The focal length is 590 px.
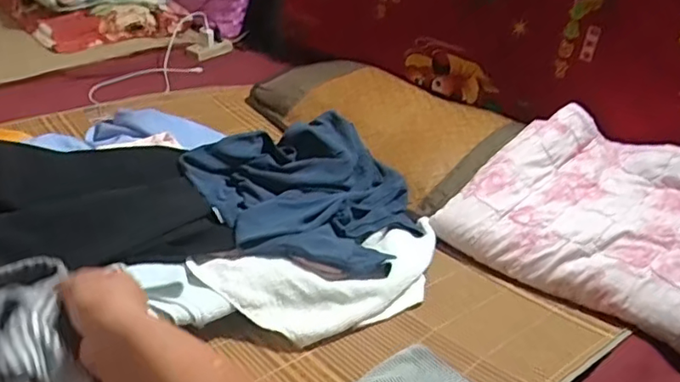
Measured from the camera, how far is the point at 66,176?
2.372 feet

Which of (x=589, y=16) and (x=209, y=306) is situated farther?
(x=589, y=16)

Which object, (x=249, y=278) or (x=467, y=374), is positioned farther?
(x=249, y=278)

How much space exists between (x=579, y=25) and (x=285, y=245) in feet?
2.208

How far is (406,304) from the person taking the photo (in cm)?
74.7

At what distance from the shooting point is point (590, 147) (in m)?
0.996

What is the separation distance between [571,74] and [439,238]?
404 millimetres

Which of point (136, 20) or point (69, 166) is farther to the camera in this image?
point (136, 20)

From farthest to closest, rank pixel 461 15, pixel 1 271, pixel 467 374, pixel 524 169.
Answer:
pixel 461 15 > pixel 524 169 > pixel 467 374 > pixel 1 271

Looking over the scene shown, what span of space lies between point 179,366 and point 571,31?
0.932 meters

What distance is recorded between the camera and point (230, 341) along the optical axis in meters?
0.678

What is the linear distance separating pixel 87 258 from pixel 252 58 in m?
1.009

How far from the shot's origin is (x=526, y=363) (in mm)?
656

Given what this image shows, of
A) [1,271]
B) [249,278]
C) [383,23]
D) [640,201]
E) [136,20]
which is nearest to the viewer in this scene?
[1,271]

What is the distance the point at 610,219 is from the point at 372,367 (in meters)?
0.413

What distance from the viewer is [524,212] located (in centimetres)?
86.3

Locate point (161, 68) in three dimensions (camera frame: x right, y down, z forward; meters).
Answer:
(-0.429, -0.296, 1.433)

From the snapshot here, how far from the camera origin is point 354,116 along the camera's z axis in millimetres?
1164

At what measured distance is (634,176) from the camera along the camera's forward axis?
91.1cm

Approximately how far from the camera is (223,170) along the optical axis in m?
0.876

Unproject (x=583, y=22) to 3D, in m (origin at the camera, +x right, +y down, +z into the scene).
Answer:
(0.422, -0.292, 1.029)

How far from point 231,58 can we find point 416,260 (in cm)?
95.8

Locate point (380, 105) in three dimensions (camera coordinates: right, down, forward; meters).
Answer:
(0.079, -0.166, 1.156)
